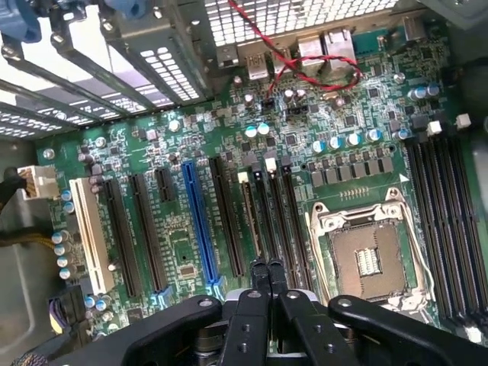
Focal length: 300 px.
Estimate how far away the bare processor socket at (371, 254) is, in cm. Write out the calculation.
Real size ≈ 7.5 cm
Endpoints: (317, 265), (419, 245)
Size in the image = √((419 − 317)² + (265 − 245)²) = 104 px
Distance from the camera = focal length × real size / size in the image = 300 × 7.5 / 104 = 21.6 cm
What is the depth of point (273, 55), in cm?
20.8
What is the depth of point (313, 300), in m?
0.112
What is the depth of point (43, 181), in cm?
21.2
